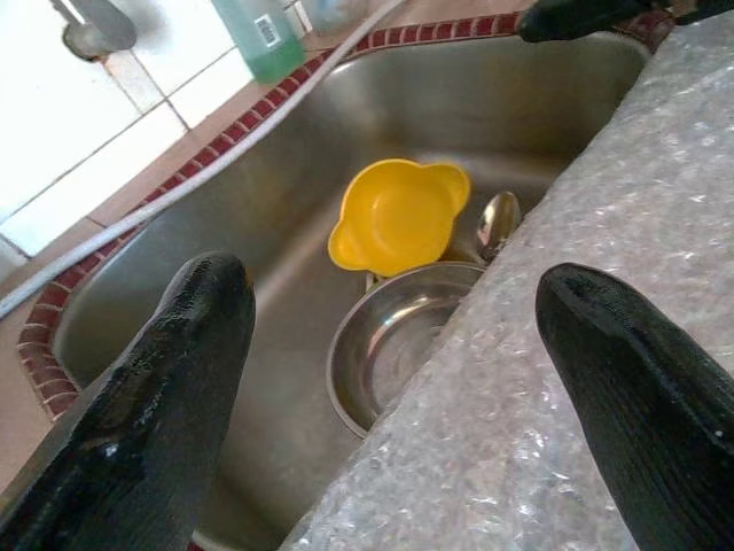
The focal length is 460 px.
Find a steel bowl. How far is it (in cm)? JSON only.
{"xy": [383, 339], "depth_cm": 39.4}
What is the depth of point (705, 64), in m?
0.203
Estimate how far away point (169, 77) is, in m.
0.454
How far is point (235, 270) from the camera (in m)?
0.093
